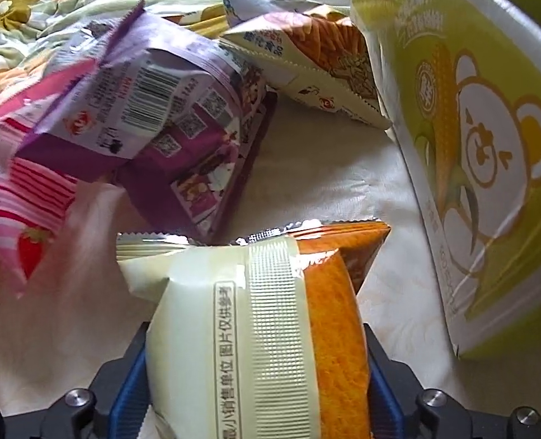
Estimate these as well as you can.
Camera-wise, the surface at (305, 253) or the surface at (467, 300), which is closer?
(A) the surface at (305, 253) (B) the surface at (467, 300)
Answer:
A
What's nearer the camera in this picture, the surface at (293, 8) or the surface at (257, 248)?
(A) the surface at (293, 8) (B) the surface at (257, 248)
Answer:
B
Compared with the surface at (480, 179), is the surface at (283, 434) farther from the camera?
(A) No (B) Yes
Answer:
A
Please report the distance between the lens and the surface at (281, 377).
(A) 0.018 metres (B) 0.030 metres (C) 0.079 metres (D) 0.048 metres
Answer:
C
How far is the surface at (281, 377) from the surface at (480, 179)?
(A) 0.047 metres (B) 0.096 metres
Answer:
B
